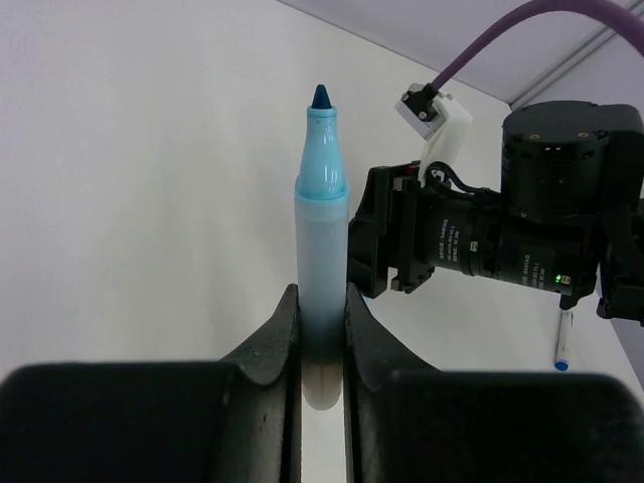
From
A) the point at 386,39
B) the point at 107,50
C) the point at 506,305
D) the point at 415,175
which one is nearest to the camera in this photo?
the point at 415,175

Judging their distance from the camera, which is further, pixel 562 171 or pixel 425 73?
pixel 425 73

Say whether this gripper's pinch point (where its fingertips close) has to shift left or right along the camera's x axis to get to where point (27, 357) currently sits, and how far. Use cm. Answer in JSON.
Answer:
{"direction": "left", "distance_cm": 18.9}

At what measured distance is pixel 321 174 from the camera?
0.317 ft

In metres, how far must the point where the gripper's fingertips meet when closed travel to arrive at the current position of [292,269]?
0.236

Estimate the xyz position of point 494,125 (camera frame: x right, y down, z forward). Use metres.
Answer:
(0.342, -0.243, 0.803)

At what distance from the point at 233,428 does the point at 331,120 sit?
0.074 m

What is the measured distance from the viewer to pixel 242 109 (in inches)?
17.32

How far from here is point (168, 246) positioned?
32.7 centimetres

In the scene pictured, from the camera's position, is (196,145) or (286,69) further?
(286,69)

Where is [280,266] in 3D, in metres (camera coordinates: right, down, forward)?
(-0.045, 0.021, 0.377)

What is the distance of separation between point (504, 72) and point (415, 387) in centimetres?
97.3

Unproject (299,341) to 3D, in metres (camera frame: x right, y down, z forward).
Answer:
(-0.007, 0.023, 0.093)

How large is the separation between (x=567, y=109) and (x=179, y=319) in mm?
297

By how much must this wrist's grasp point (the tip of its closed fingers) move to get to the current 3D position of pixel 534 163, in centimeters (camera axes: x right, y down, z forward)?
(11.2, -6.1, 6.0)

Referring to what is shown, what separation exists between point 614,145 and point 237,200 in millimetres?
298

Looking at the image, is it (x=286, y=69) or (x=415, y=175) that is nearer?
(x=415, y=175)

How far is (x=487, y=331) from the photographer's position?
499 millimetres

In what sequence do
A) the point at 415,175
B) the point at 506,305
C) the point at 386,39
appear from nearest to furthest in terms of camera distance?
the point at 415,175 < the point at 506,305 < the point at 386,39

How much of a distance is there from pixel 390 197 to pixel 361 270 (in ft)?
0.221

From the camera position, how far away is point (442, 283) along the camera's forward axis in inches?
19.39

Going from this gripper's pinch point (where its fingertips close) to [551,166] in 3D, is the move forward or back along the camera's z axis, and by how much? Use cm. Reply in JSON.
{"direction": "forward", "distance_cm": 5.6}

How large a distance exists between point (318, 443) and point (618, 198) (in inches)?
10.80

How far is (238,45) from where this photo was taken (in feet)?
1.590

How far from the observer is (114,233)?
30.8 centimetres

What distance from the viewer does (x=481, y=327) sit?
496 millimetres

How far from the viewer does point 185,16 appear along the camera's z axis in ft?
1.501
